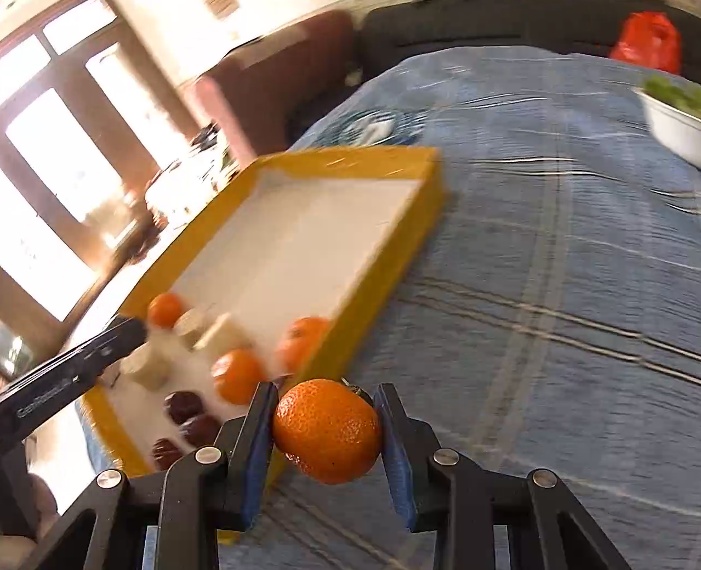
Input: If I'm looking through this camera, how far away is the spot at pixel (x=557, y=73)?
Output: 38.0 centimeters
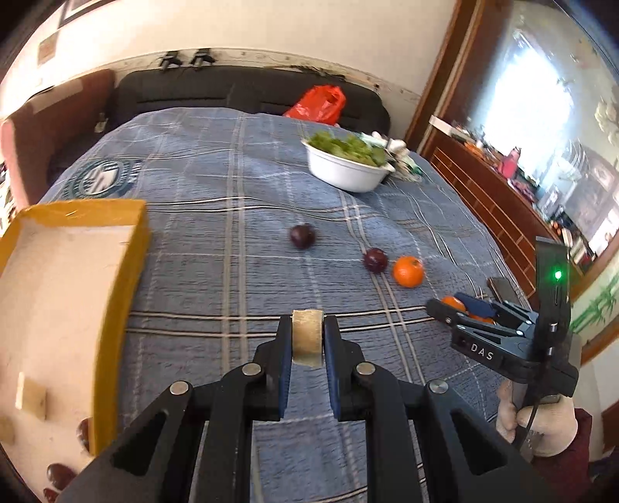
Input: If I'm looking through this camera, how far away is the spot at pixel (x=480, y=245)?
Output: 36.7 centimeters
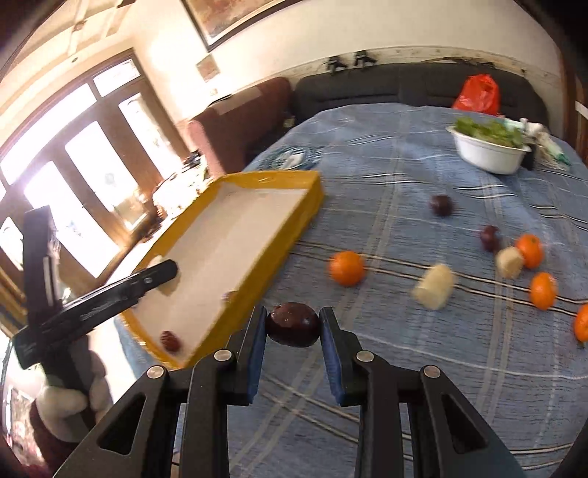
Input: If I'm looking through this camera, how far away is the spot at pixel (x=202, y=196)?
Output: 40.5 centimeters
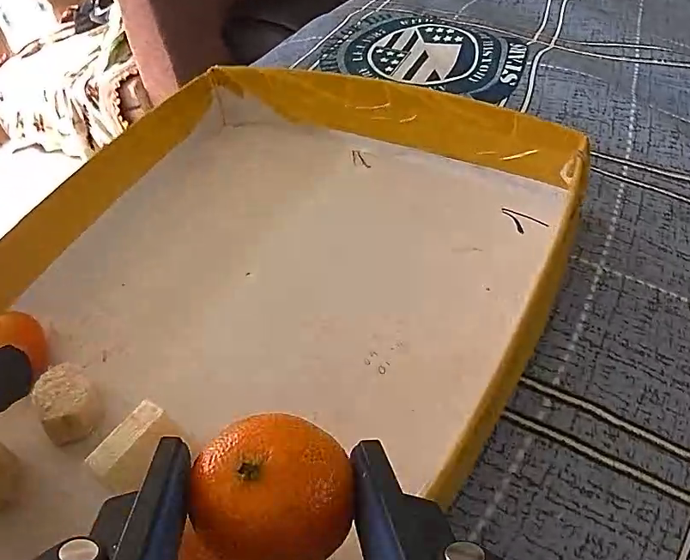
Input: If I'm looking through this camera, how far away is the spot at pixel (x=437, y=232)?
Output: 23.9 centimeters
